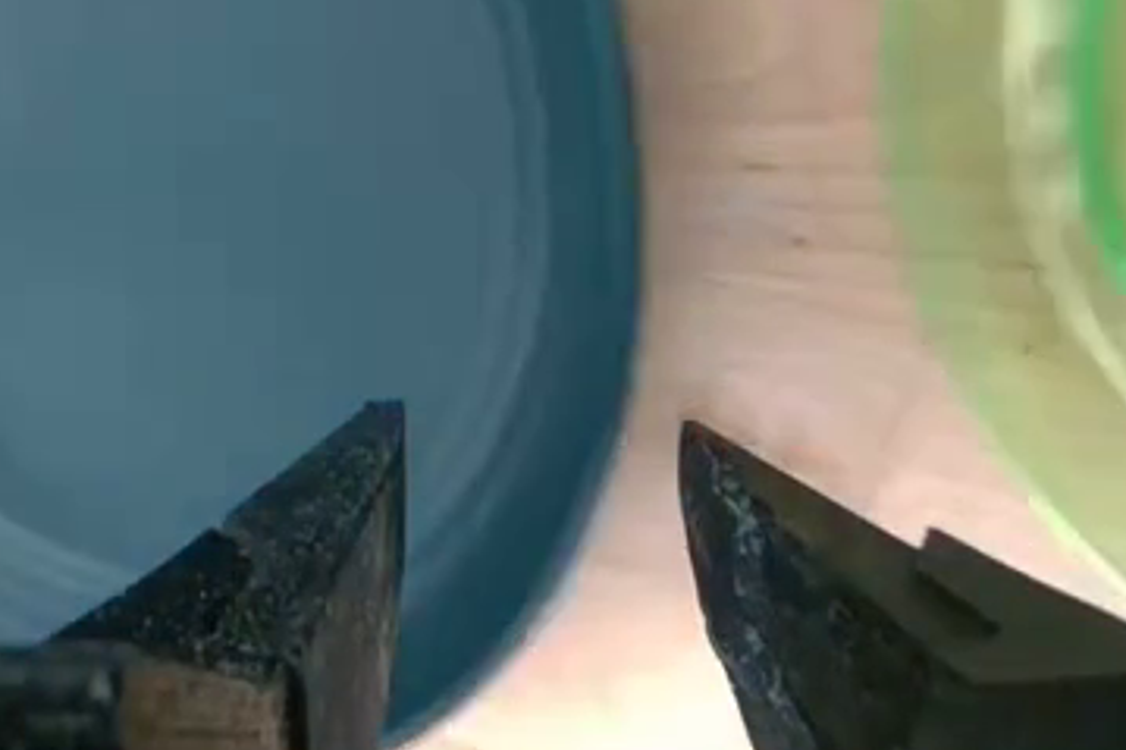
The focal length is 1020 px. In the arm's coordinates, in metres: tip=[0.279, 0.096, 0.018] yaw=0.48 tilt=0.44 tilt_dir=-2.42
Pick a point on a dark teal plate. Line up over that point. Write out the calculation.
Dark teal plate: pixel (26, 23)
Where the gripper would land: (590, 342)
Offset right in the image ~ -0.089 m
Offset up in the image ~ 0.031 m
Image right, in the arm's axes = (cos(yaw), sin(yaw)) = (cos(0.48), sin(0.48)) = (0.887, 0.462)
Image up, in the arm's axes = (-sin(yaw), cos(yaw)) = (-0.462, 0.887)
Move = offset right * image right + offset up * image up = -0.089 * (0.887, 0.462) + 0.031 * (-0.462, 0.887) = (-0.093, -0.014) m
Target = tip + move = (0.279, 0.096) + (-0.093, -0.014) = (0.186, 0.082) m
Length of the move = sqrt((-0.093)**2 + (-0.014)**2) = 0.094 m
Lined up before moving (within 0.02 m)? 0.094 >= 0.02, so no
